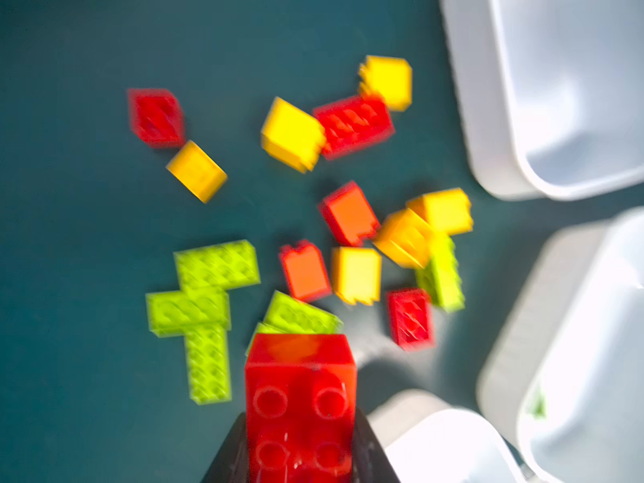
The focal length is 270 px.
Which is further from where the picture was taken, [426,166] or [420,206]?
[426,166]

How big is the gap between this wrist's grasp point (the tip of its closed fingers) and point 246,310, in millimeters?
174

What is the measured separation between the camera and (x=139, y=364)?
227 mm

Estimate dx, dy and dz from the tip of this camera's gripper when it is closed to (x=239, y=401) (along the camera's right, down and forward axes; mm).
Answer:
(-71, 87, 157)

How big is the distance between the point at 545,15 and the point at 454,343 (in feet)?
1.107

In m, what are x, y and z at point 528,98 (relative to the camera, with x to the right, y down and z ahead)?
(0.217, -0.140, 0.323)

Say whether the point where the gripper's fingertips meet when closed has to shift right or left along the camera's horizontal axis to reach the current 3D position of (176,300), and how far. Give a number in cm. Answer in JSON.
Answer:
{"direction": "left", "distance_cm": 11.9}

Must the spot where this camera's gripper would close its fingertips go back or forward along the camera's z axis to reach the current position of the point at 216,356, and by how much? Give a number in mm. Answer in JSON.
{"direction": "forward", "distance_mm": 144}

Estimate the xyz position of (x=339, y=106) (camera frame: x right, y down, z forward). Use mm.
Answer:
(14, -112, 255)

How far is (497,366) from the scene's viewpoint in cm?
28.5

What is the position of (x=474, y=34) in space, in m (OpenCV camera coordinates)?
(0.128, -0.164, 0.260)

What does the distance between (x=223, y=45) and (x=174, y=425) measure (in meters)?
0.333

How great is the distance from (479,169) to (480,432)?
22.1 cm

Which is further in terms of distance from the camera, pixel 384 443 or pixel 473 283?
pixel 473 283

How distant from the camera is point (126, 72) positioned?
0.770ft

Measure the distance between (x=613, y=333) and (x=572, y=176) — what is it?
0.176 meters

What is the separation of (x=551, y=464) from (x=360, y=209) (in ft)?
1.107

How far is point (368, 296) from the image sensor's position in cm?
24.6

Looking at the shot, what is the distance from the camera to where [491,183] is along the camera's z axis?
0.279m

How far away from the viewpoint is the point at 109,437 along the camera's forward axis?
0.219m

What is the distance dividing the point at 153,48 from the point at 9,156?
149mm

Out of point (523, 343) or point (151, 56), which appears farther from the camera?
point (523, 343)

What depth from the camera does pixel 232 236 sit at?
0.820ft

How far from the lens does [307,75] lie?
272 millimetres

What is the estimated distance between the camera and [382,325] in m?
0.279
